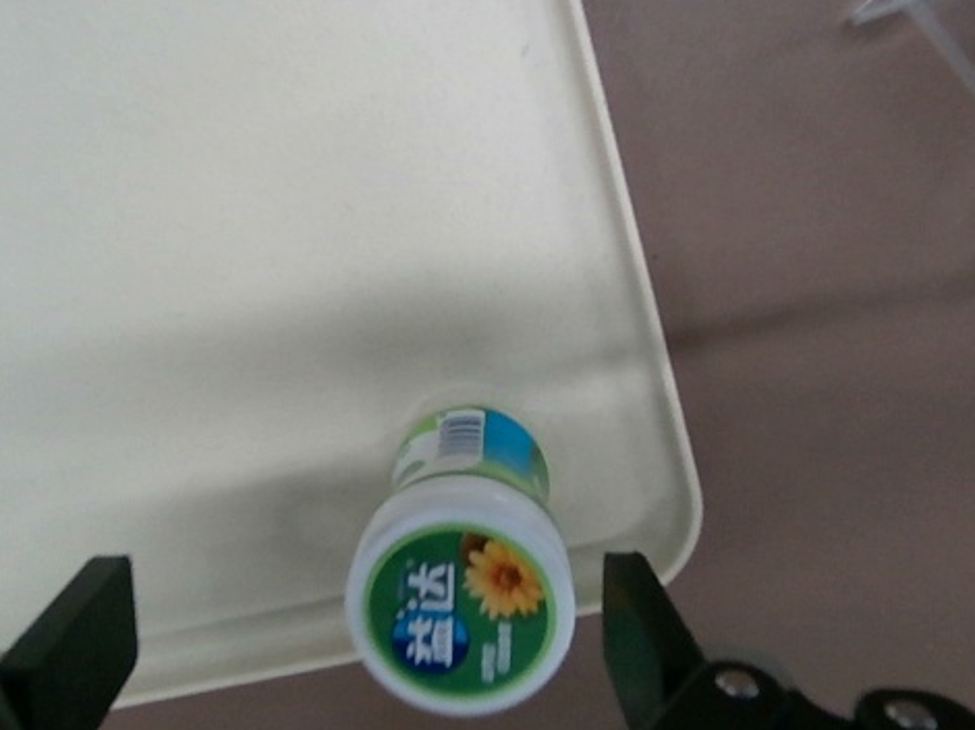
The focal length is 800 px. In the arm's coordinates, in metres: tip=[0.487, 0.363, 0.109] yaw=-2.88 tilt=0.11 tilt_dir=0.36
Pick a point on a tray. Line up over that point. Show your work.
Tray: at (183, 162)
Where the gripper would land: (406, 479)
Error right in the image ≈ -0.081 m
Error up in the image ≈ 0.081 m
Image right, in the arm's axes = (cos(yaw), sin(yaw)) = (cos(-2.88), sin(-2.88)) = (-0.966, -0.259)
Image up, in the arm's axes = (-sin(yaw), cos(yaw)) = (0.259, -0.966)
Move = error right × image right + error up × image up = -0.081 × (-0.966, -0.259) + 0.081 × (0.259, -0.966) = (0.099, -0.057) m
Goal = tip + move = (0.487, 0.363) + (0.099, -0.057) = (0.586, 0.306) m
Distance to move = √(0.099² + (-0.057)²) = 0.114 m
Already lined up (within 0.02 m)? 0.114 ≥ 0.02, so no
